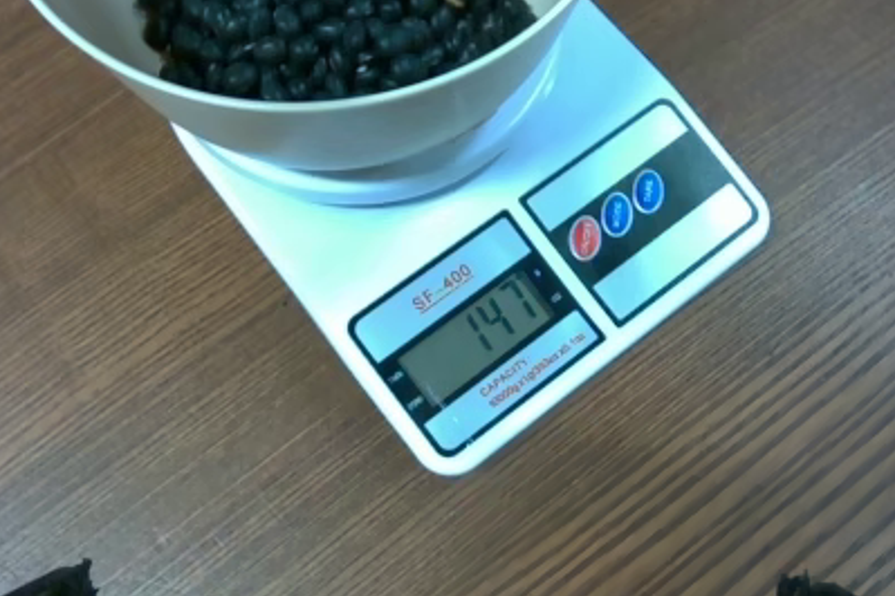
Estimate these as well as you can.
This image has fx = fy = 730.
The answer for where the display is vertically in the image relative to the smooth plastic scale @ (326, 238) is down.
Moving the display over to the smooth plastic scale @ (326, 238) requires a horizontal shift in the frame to the left.
